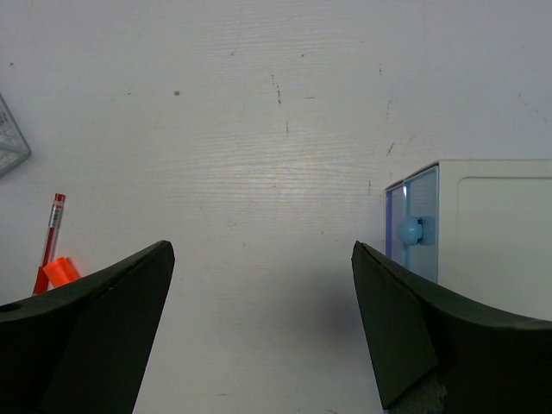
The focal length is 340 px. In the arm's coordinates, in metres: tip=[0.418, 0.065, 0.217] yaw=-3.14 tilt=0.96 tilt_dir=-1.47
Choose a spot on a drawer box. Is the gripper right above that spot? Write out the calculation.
Drawer box: at (468, 223)
Where the gripper would land: (296, 241)
Gap right in the picture ≈ 0.103 m
Gap up in the picture ≈ 0.013 m
Picture right, in the arm's axes = (cos(yaw), sin(yaw)) = (cos(-3.14), sin(-3.14)) = (-1.000, -0.002)
Picture up, in the arm's axes = (-sin(yaw), cos(yaw)) = (0.002, -1.000)
Move = gap right · picture right + gap up · picture up = 0.103 · (-1.000, -0.002) + 0.013 · (0.002, -1.000) = (-0.103, -0.013) m
New position = tip + move = (0.418, 0.065) + (-0.103, -0.013) = (0.315, 0.052) m
Distance to move = √((-0.103)² + (-0.013)²) = 0.104 m
Lined up (within 0.02 m)? 0.104 ≥ 0.02, so no
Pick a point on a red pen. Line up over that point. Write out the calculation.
Red pen: at (50, 243)
Where the gripper would land: (296, 241)
Gap right in the picture ≈ -0.279 m
Gap up in the picture ≈ -0.007 m
Picture right, in the arm's axes = (cos(yaw), sin(yaw)) = (cos(-3.14), sin(-3.14)) = (-1.000, -0.002)
Picture up, in the arm's axes = (-sin(yaw), cos(yaw)) = (0.002, -1.000)
Move = gap right · picture right + gap up · picture up = -0.279 · (-1.000, -0.002) + (-0.007) · (0.002, -1.000) = (0.279, 0.008) m
New position = tip + move = (0.418, 0.065) + (0.279, 0.008) = (0.697, 0.073) m
Distance to move = √(0.279² + 0.008²) = 0.279 m
Lined up before the move (within 0.02 m)? 0.279 ≥ 0.02, so no
